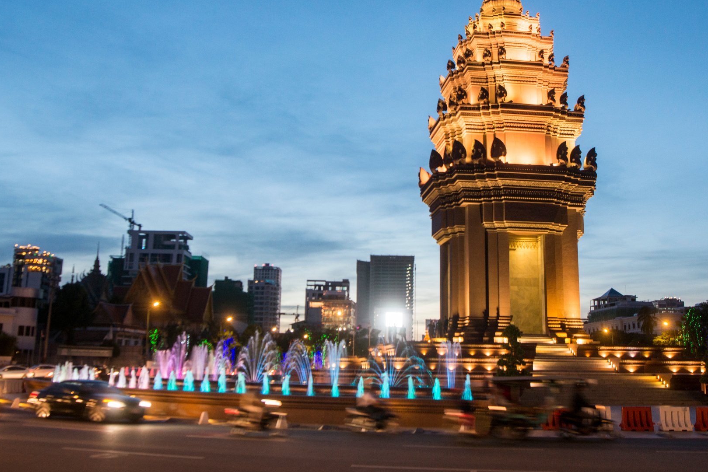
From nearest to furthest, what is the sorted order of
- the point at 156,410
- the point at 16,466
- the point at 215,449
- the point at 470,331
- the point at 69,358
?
1. the point at 16,466
2. the point at 215,449
3. the point at 156,410
4. the point at 470,331
5. the point at 69,358

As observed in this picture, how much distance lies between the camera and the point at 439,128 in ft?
141

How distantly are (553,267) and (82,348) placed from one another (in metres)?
50.9

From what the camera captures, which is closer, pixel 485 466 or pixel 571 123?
pixel 485 466

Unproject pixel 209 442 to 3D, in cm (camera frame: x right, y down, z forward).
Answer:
(-304, 437, 1566)

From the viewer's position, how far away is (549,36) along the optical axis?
42.6 meters

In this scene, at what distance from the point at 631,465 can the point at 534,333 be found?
26086 millimetres

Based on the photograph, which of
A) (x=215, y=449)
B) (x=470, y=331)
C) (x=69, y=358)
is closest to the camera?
(x=215, y=449)

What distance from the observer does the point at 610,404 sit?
3005cm

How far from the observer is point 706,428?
21297 millimetres

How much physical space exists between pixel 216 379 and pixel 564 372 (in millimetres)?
22455

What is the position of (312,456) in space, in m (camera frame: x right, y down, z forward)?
(-0.76, 4.02, 13.48)

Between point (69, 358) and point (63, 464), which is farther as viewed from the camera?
point (69, 358)

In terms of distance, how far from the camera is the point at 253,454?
1371cm

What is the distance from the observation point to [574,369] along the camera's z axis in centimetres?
3381

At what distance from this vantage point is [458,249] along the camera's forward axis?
132ft

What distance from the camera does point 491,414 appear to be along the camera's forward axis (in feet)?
56.7

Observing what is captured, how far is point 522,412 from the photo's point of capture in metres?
17.5

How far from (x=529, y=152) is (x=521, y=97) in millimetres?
3436

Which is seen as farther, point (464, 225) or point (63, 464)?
point (464, 225)

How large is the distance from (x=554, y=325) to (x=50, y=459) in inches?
1196

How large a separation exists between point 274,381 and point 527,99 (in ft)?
68.1

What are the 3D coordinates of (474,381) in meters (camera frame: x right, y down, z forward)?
(5.34, 6.45, 32.58)
